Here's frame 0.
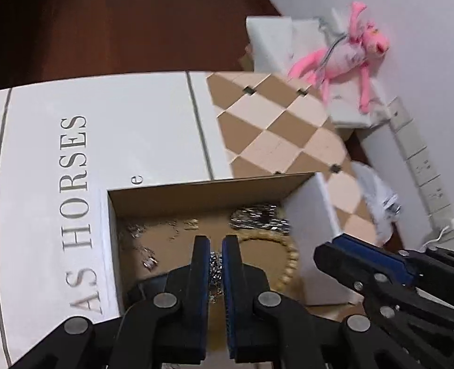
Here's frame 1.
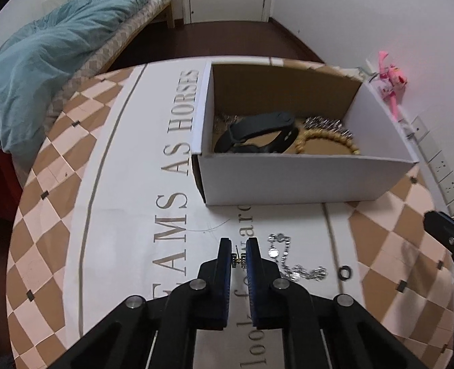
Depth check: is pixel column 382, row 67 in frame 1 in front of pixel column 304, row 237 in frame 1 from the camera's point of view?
No.
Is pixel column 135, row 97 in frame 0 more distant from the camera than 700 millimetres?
No.
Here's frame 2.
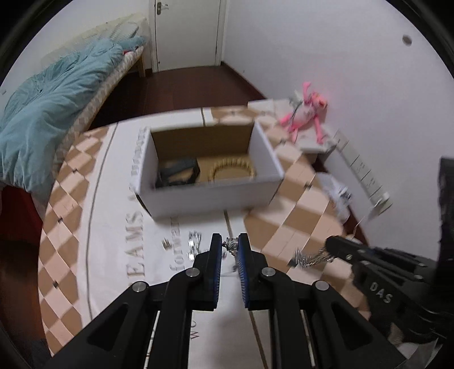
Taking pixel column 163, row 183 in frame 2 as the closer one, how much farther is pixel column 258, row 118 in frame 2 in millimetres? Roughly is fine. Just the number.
182
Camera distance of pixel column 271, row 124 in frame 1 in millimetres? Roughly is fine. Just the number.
152
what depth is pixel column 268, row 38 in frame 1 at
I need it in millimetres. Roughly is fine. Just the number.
1461
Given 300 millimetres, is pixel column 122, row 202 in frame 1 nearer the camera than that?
Yes.
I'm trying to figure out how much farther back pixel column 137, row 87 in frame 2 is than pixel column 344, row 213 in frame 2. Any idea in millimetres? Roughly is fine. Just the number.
798
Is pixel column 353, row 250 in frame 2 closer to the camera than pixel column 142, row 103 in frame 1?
Yes.
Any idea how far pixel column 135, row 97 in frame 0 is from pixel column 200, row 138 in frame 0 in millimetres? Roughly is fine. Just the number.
90
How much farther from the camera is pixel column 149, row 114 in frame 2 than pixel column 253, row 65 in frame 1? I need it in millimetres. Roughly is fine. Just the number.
962
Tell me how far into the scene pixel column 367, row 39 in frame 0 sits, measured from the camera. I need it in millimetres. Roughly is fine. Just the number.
666
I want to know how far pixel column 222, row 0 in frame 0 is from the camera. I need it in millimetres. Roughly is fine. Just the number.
1173
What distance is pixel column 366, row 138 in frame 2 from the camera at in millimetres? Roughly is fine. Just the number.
548
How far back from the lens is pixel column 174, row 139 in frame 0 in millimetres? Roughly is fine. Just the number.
297
